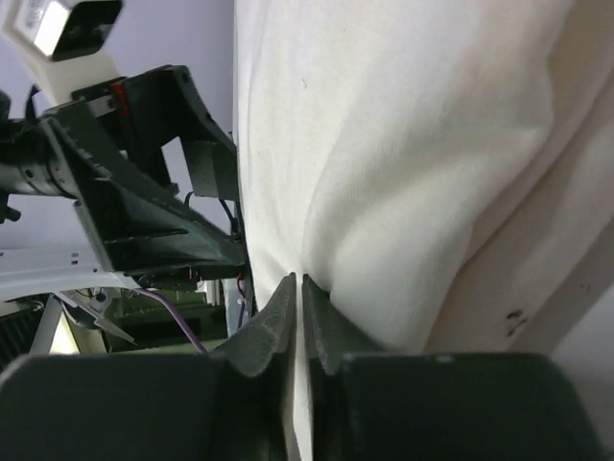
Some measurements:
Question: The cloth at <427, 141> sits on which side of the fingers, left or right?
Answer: right

